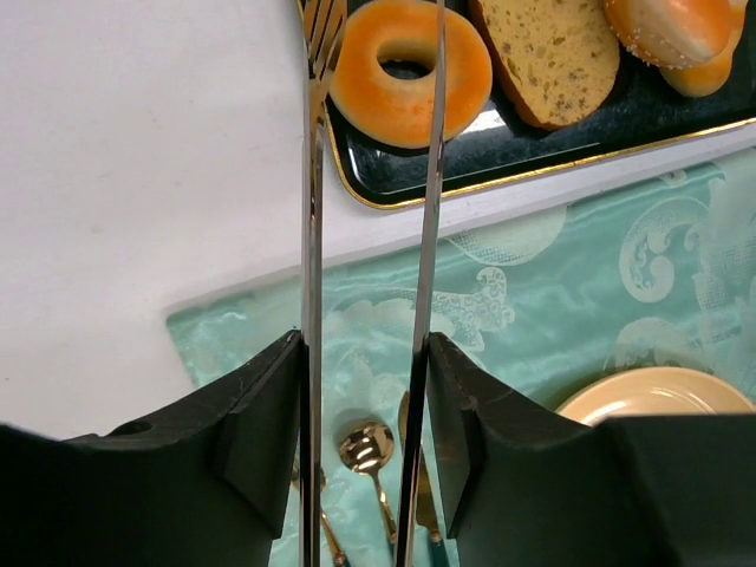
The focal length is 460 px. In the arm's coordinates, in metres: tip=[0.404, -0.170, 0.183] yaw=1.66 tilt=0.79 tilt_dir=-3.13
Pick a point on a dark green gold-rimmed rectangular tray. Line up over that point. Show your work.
Dark green gold-rimmed rectangular tray: pixel (644, 115)
Where the gripper would land: (356, 289)
Offset right in the image ≈ 0.198 m
Offset up in the image ≈ 0.115 m
Image right, in the arm's axes = (cos(yaw), sin(yaw)) = (cos(1.66), sin(1.66)) = (-0.089, 0.996)
Image up, in the arm's axes = (-sin(yaw), cos(yaw)) = (-0.996, -0.089)
Move = offset right · image right + offset up · image up = 0.198 · (-0.089, 0.996) + 0.115 · (-0.996, -0.089) = (-0.132, 0.187) m
Goal = tip + move = (0.404, -0.170) + (-0.132, 0.187) = (0.272, 0.017) m
Distance to move = √((-0.132)² + 0.187²) = 0.229 m
Lined up before moving (within 0.02 m)? 0.229 ≥ 0.02, so no
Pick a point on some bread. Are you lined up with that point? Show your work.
Bread: pixel (676, 34)
Where the gripper would land: (356, 289)
Offset right in the image ≈ 0.172 m
Offset up in the image ≈ 0.139 m
Image right, in the arm's axes = (cos(yaw), sin(yaw)) = (cos(1.66), sin(1.66)) = (-0.089, 0.996)
Image up, in the arm's axes = (-sin(yaw), cos(yaw)) = (-0.996, -0.089)
Move = offset right · image right + offset up · image up = 0.172 · (-0.089, 0.996) + 0.139 · (-0.996, -0.089) = (-0.154, 0.159) m
Goal = tip + move = (0.404, -0.170) + (-0.154, 0.159) = (0.250, -0.011) m
Distance to move = √((-0.154)² + 0.159²) = 0.221 m
Lined up (within 0.02 m)? 0.221 ≥ 0.02, so no
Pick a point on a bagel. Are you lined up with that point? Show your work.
Bagel: pixel (390, 109)
Where the gripper would land: (356, 289)
Offset right in the image ≈ 0.022 m
Offset up in the image ≈ 0.107 m
Image right, in the arm's axes = (cos(yaw), sin(yaw)) = (cos(1.66), sin(1.66)) = (-0.089, 0.996)
Image up, in the arm's axes = (-sin(yaw), cos(yaw)) = (-0.996, -0.089)
Move = offset right · image right + offset up · image up = 0.022 · (-0.089, 0.996) + 0.107 · (-0.996, -0.089) = (-0.109, 0.012) m
Goal = tip + move = (0.404, -0.170) + (-0.109, 0.012) = (0.295, -0.158) m
Distance to move = √((-0.109)² + 0.012²) = 0.110 m
Lined up (within 0.02 m)? 0.110 ≥ 0.02, so no
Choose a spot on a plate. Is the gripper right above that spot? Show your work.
Plate: pixel (665, 389)
Where the gripper would land: (356, 289)
Offset right in the image ≈ 0.220 m
Offset up in the image ≈ -0.076 m
Image right, in the arm's axes = (cos(yaw), sin(yaw)) = (cos(1.66), sin(1.66)) = (-0.089, 0.996)
Image up, in the arm's axes = (-sin(yaw), cos(yaw)) = (-0.996, -0.089)
Move = offset right · image right + offset up · image up = 0.220 · (-0.089, 0.996) + (-0.076) · (-0.996, -0.089) = (0.056, 0.226) m
Goal = tip + move = (0.404, -0.170) + (0.056, 0.226) = (0.460, 0.056) m
Distance to move = √(0.056² + 0.226²) = 0.233 m
Lined up (within 0.02 m)? 0.233 ≥ 0.02, so no
